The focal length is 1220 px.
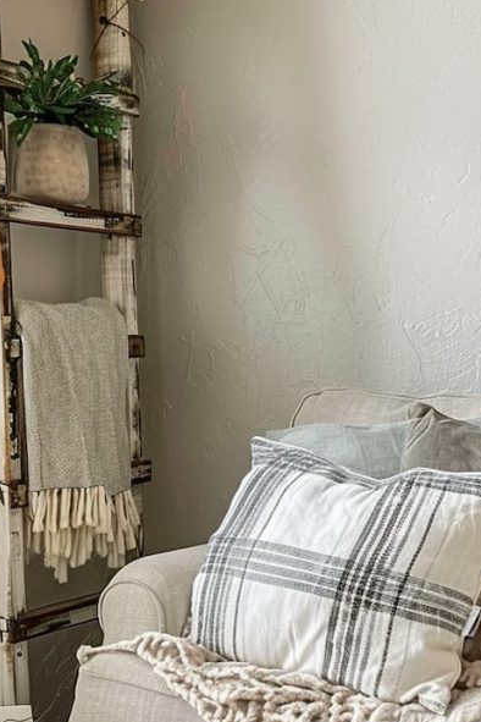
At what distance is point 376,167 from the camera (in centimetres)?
273

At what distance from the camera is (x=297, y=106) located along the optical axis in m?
2.83

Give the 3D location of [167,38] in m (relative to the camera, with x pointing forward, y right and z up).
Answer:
(3.00, -0.18, 0.78)

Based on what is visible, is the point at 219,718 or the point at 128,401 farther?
the point at 128,401

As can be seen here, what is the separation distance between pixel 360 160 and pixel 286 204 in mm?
209

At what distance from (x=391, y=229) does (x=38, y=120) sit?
80 cm

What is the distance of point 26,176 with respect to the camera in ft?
8.51

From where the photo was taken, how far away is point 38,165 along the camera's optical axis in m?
2.58

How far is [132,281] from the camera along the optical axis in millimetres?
2855

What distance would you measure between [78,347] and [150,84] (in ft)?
2.59

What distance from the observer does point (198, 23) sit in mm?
2957

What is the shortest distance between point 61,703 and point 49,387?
81cm

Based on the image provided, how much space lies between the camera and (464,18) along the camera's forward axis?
2.62 m

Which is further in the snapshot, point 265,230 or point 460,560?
point 265,230

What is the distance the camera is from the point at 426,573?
1861 millimetres

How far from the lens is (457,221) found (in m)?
2.63

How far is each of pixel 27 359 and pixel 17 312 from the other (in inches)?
4.2

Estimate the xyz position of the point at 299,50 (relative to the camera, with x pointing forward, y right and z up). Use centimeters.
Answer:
(283, 13, 71)

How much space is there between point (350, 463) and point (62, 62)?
105cm

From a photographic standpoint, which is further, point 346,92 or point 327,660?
point 346,92

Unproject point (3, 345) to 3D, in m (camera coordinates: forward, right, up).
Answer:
(2.46, -0.48, 0.03)
